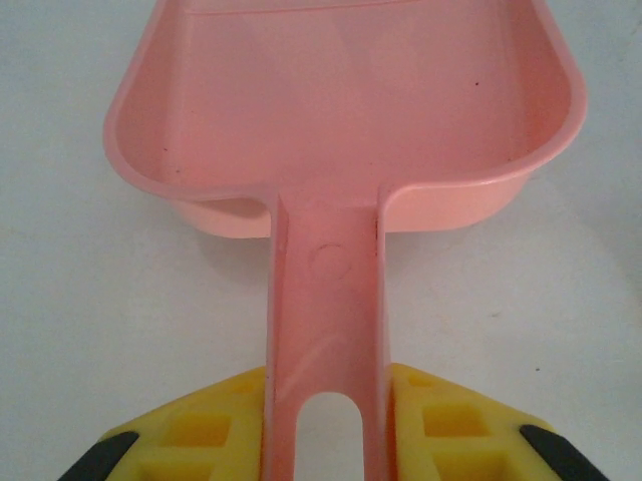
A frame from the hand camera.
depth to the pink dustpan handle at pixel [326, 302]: 78mm
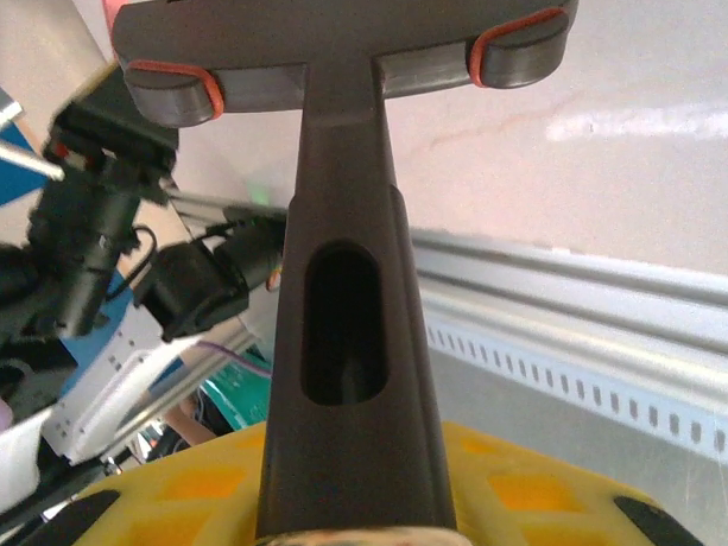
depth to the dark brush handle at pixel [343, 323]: 69mm
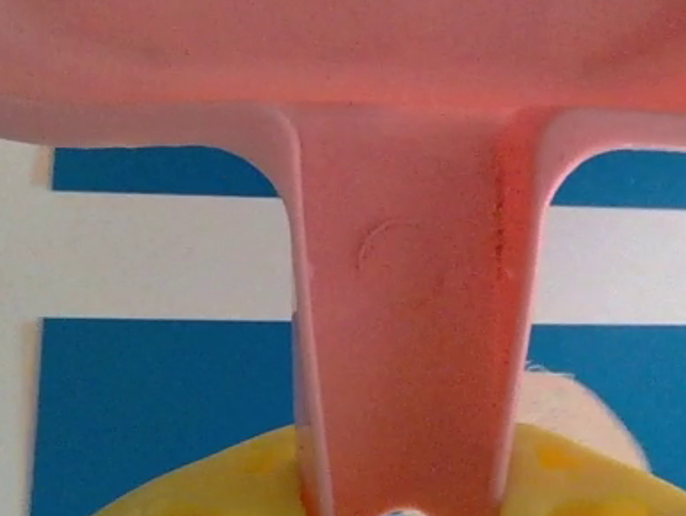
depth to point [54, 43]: 96mm
